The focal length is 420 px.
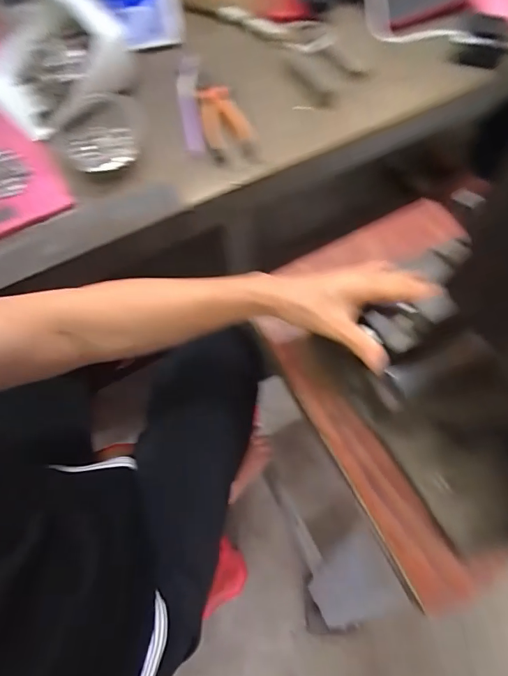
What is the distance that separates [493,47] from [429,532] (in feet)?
2.131

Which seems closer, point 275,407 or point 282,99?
point 282,99

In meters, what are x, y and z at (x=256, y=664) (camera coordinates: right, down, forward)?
(0.005, 0.734, 0.935)

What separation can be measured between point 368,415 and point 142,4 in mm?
629

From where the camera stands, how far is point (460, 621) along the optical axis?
956 millimetres

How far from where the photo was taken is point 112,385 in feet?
3.484

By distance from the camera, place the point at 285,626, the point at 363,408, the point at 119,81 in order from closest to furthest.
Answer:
the point at 363,408 → the point at 119,81 → the point at 285,626

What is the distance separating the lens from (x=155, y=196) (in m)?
0.519

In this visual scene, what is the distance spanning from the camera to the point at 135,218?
504mm

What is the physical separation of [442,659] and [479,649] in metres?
0.084

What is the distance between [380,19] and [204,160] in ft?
1.146

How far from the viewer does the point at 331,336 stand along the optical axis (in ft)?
1.255

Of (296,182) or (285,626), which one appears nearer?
(296,182)

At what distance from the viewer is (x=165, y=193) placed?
520 mm

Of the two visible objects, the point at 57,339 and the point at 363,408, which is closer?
the point at 57,339

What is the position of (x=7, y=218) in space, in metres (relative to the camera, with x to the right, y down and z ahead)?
(-0.297, -0.144, 0.501)

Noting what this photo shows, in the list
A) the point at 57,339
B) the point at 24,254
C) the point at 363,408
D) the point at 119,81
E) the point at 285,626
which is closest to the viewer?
the point at 57,339

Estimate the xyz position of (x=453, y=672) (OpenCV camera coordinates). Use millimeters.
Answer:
(451, 756, 940)

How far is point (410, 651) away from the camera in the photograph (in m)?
0.977

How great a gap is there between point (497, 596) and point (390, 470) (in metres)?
0.785

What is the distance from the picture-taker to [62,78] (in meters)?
0.527

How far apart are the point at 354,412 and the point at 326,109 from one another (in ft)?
1.364

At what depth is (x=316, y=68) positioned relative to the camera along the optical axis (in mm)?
619
